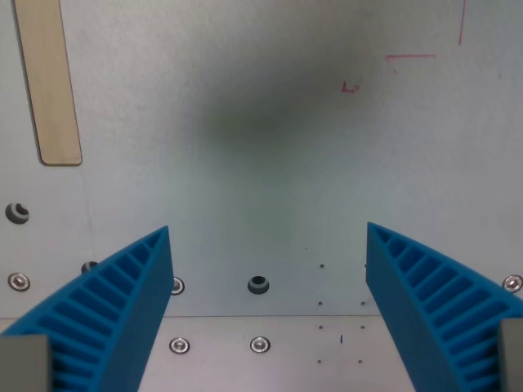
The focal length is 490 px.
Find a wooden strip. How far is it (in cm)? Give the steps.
Location: (51, 82)
Endpoints: (27, 85), (71, 79)
Size in the image = √((71 - 27)² + (85 - 79)²) = 44 px
Actual size ≈ 2.4 cm
Distance = focal length × actual size / size in the image = 490 × 2.4 / 44 = 26.7 cm
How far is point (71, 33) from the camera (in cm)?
25.6
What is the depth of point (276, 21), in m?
0.255
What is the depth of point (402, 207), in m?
0.302
